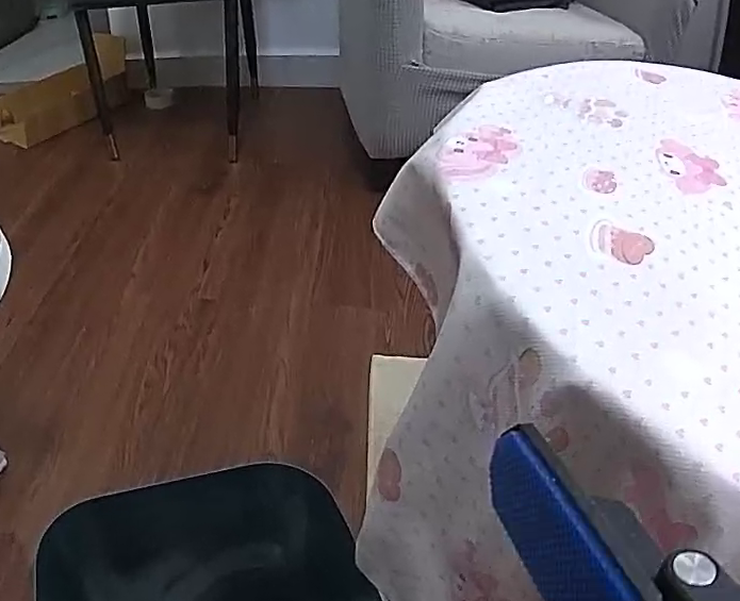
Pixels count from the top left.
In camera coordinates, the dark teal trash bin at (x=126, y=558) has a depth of 49.2 centimeters.
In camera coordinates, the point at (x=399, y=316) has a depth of 105.7 centimeters.
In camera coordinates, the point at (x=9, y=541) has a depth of 67.6 centimeters.
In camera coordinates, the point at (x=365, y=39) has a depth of 113.0 centimeters.
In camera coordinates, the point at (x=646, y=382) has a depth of 23.2 centimeters.
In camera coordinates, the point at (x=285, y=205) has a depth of 130.3 centimeters.
